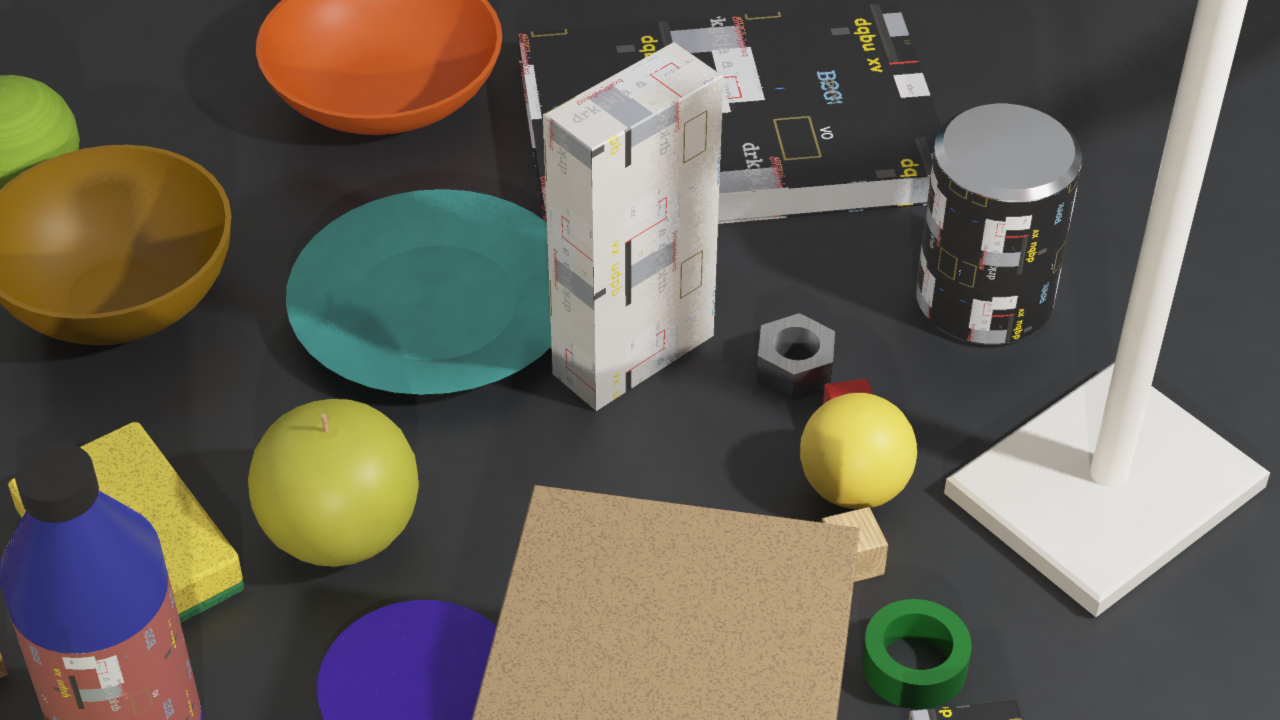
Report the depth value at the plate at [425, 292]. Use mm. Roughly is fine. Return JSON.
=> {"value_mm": 1180}
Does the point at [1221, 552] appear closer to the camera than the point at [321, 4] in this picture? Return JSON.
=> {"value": true}
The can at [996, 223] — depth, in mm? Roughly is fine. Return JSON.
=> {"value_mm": 1092}
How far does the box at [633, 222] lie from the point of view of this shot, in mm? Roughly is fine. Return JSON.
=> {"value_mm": 1053}
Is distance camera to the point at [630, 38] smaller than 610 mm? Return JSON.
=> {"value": false}
